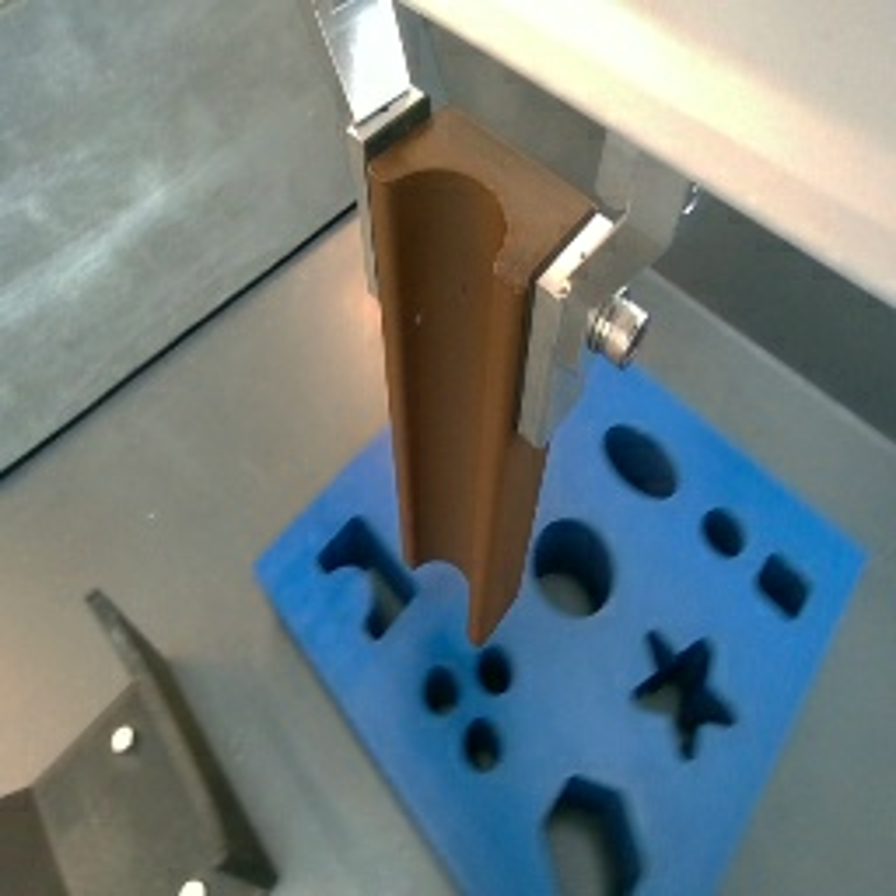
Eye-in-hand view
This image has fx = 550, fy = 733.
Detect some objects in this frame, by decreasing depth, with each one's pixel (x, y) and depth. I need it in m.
1. blue shape sorting board: [649, 526]; 0.283 m
2. black metal bracket: [141, 806]; 0.273 m

